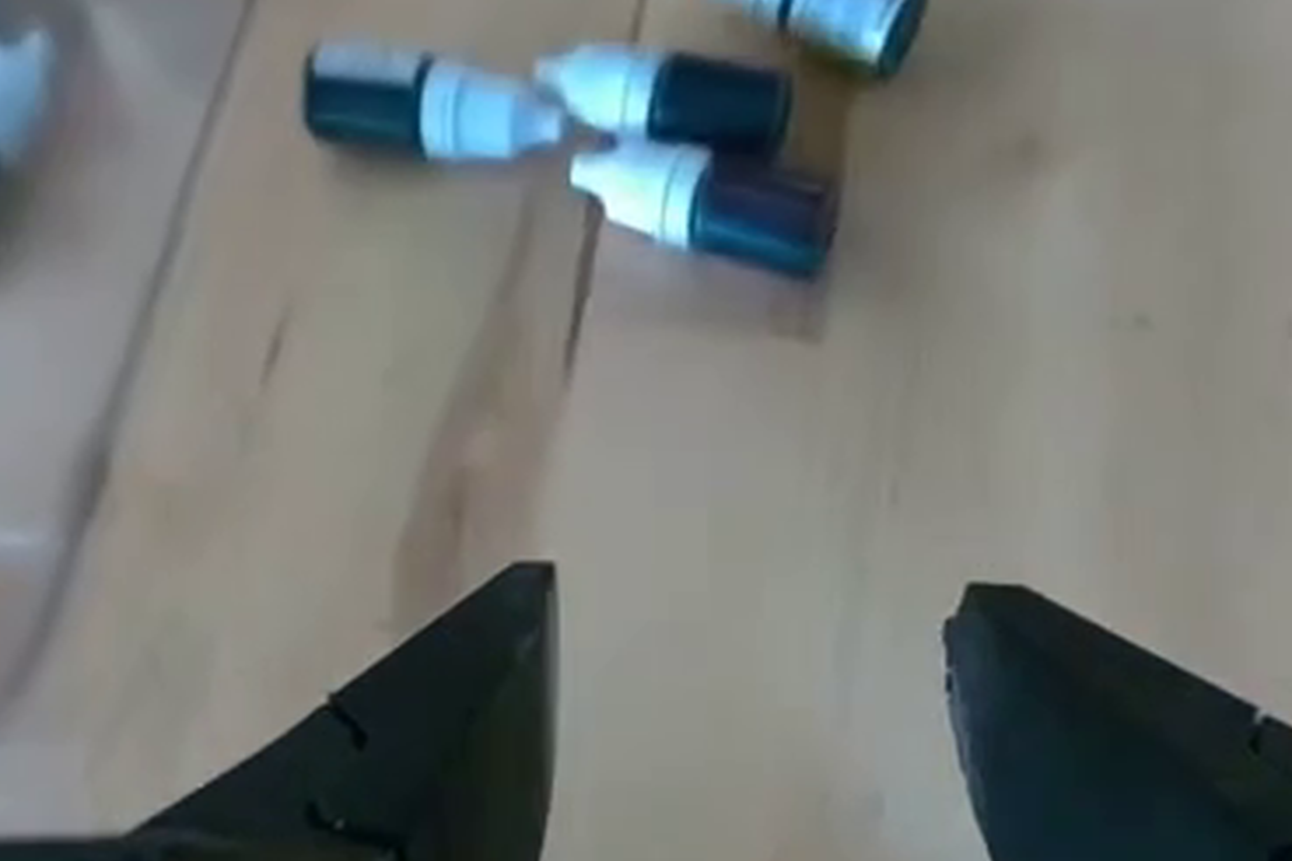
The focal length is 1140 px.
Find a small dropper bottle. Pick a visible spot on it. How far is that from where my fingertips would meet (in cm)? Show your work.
Where the fingertips would meet: at (766, 618), depth ≈ 11.0 cm
Small dropper bottle: at (740, 211), depth ≈ 19.5 cm
Forward = object depth - fingertip depth = 19.5 - 11.0 = 8.5 cm
Right of the fingertips ≈ 0.4 cm
Down from the fingertips ≈ -5.5 cm
Straight-line distance = √(forward² + right² + down²) = √(8.5² + 0.4² + (-5.5)²) = 10.1 cm
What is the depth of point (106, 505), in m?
0.200
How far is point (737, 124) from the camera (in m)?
0.204
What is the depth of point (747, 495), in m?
0.194
